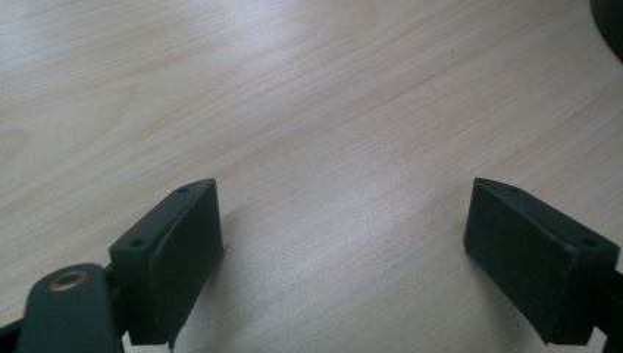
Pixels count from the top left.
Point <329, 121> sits 0.136 m from the camera.
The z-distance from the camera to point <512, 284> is 0.079 m.
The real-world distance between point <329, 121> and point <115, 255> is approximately 0.096 m.
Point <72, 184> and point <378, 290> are 0.121 m apart.
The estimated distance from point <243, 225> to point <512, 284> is 0.085 m.
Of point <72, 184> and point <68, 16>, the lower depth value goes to point <72, 184>.
